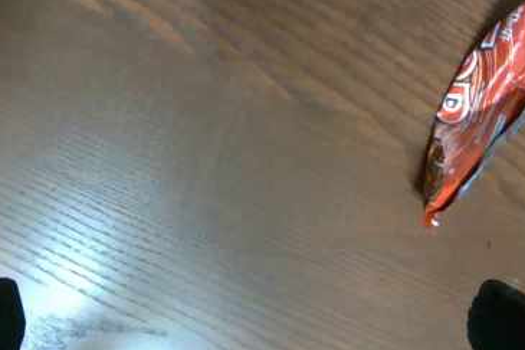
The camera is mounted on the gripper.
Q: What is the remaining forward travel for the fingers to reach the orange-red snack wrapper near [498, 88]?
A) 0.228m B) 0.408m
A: A
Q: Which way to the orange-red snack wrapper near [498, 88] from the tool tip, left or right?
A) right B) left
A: A
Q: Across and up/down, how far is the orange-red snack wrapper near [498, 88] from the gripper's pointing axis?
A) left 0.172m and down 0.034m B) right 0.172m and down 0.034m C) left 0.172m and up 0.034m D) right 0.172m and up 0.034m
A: B
